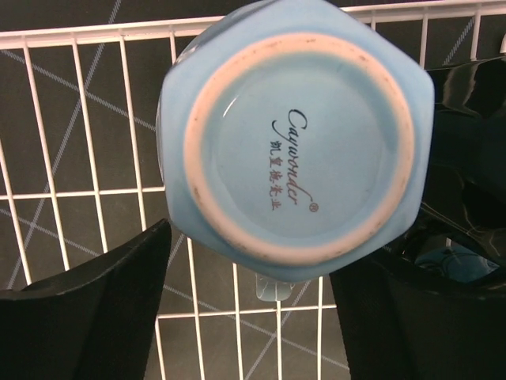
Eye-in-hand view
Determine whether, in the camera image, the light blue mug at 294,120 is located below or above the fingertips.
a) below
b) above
b)
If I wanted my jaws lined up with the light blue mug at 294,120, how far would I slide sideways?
1.2 cm to the right
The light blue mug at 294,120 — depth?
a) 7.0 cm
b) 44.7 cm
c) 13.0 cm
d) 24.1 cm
a)
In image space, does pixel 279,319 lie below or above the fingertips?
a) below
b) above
a)
